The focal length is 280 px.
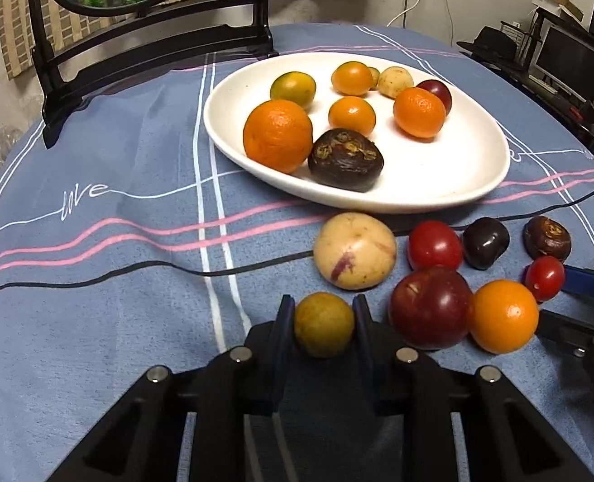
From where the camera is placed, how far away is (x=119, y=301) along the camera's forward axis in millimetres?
128

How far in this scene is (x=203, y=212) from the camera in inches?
6.66

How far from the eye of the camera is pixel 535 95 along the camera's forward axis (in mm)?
651

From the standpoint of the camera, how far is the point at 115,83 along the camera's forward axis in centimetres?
32.8

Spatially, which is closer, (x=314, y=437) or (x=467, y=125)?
(x=314, y=437)

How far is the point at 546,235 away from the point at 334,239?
15.1cm

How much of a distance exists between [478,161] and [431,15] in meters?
1.18

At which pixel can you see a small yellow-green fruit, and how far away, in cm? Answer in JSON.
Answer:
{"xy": [323, 324], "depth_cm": 10.3}

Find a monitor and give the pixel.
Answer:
(576, 64)

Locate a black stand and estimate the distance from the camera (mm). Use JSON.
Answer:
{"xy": [155, 49], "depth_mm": 291}

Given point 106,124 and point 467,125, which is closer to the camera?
point 467,125

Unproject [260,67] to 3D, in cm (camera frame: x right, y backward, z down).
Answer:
(-4.2, -24.7, -17.9)

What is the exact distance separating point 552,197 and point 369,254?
0.21 meters

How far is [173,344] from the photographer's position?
0.12 m

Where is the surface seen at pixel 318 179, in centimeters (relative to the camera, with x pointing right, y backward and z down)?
(1.3, -16.5, -3.7)

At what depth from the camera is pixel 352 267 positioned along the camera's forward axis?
122 millimetres

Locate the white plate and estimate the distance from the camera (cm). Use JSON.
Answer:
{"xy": [413, 202], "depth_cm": 12.6}

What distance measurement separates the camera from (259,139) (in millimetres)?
143

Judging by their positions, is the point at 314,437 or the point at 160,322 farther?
the point at 160,322

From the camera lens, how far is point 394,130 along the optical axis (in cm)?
21.8
